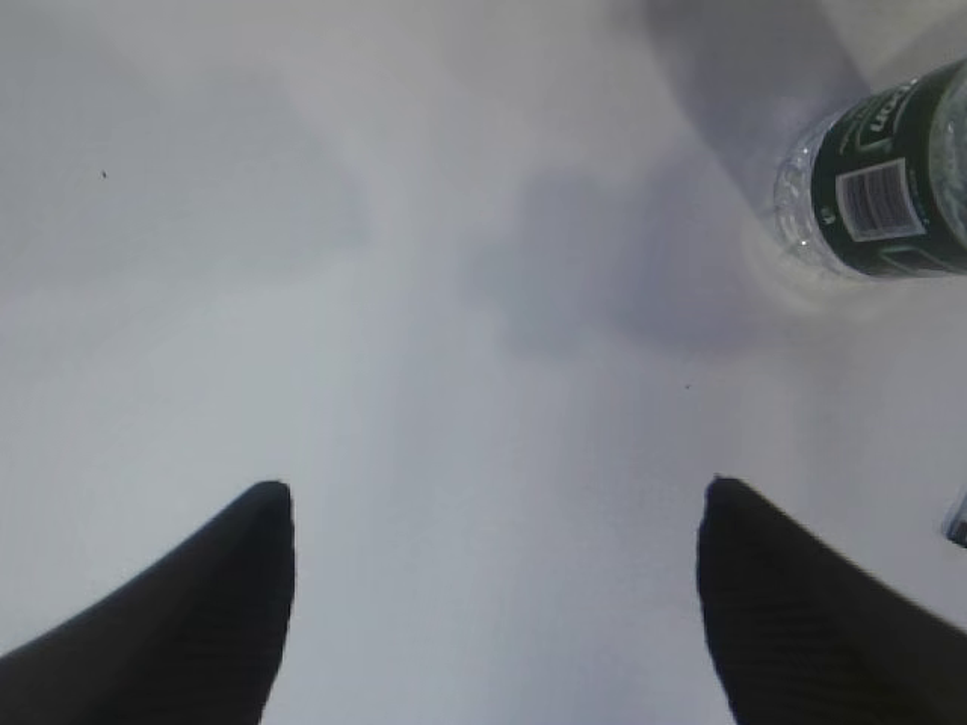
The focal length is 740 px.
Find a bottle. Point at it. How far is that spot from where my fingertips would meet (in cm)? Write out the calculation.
Where the fingertips would meet: pixel (497, 533), depth ≈ 12.0 cm
Bottle: pixel (871, 185), depth ≈ 20.9 cm
Forward = object depth - fingertip depth = 20.9 - 12.0 = 8.9 cm
Right of the fingertips ≈ 10.6 cm
Down from the fingertips ≈ -7.4 cm
Total distance = sqrt(forward^2 + right^2 + down^2) = sqrt(8.9^2 + 10.6^2 + (-7.4)^2) = 15.7 cm
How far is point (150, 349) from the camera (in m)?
0.241
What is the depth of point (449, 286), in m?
0.252
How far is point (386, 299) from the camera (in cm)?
25.0
